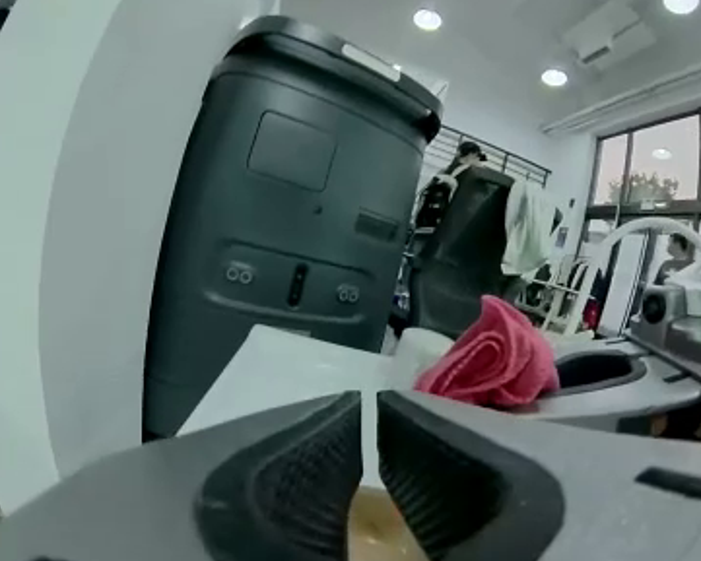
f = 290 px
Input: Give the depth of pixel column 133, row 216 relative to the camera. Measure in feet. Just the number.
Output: 1
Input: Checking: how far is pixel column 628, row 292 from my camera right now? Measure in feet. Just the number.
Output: 14
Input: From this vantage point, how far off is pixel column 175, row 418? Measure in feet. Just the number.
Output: 2
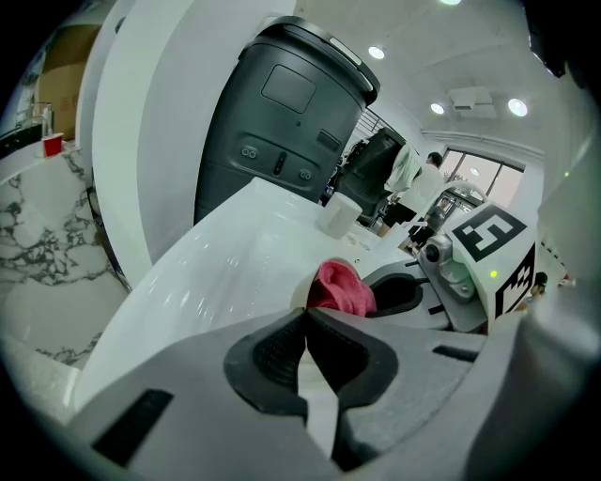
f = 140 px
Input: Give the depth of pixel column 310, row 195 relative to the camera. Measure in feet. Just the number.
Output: 2
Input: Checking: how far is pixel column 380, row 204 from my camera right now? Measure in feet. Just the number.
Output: 4
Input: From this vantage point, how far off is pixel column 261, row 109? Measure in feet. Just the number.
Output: 1
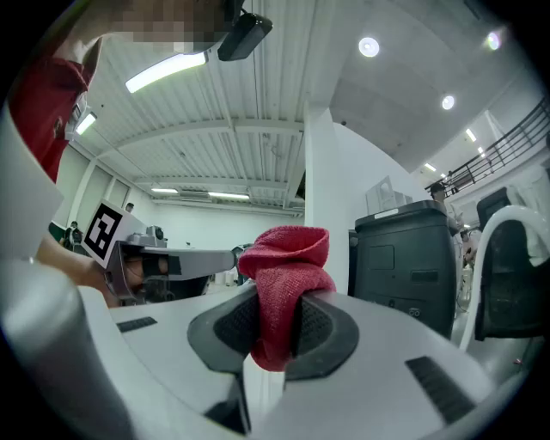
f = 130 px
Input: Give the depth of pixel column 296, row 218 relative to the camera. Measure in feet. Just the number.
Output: 14
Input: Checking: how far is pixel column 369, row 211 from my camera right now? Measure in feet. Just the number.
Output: 6
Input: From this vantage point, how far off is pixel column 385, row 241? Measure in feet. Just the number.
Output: 2
